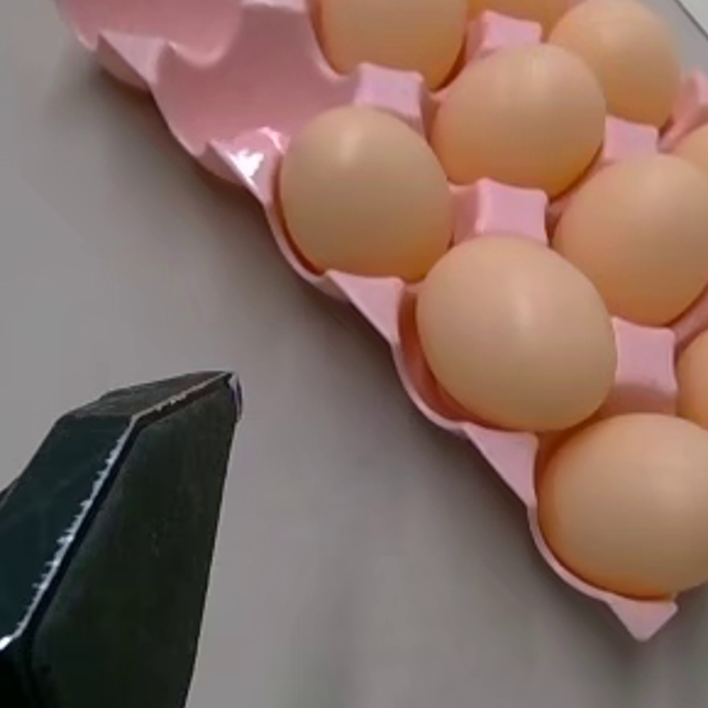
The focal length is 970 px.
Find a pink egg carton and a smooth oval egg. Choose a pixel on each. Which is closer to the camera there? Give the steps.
Pink egg carton: at (228, 57), depth: about 24.9 cm
Smooth oval egg: at (364, 189), depth: about 21.0 cm
Comparison: 21.0 < 24.9
Closer: smooth oval egg
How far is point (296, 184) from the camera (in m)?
0.211
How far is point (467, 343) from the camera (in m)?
0.197
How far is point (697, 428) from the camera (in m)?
0.204
